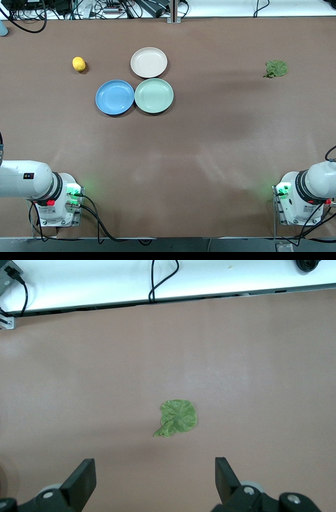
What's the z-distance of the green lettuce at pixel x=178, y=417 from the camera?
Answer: roughly 0.621 m
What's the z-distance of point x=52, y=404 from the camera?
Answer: roughly 0.643 m
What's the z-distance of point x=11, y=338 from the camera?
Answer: roughly 0.665 m
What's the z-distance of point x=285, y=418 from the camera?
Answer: roughly 0.608 m
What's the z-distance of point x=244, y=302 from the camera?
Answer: roughly 0.638 m
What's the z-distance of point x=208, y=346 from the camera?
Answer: roughly 0.633 m
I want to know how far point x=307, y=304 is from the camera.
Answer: roughly 0.627 m
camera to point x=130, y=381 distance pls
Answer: roughly 0.637 m
